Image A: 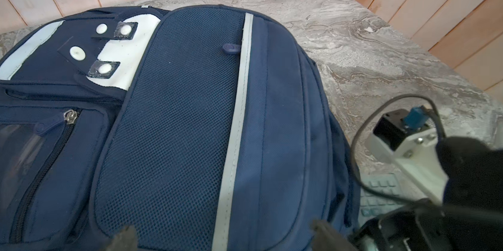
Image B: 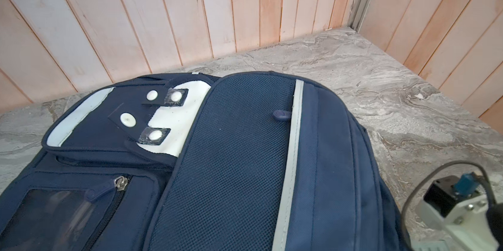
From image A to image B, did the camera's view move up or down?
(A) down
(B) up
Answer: B
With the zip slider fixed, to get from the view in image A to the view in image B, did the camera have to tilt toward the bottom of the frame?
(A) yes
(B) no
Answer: B
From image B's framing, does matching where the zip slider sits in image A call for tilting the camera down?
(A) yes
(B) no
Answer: A
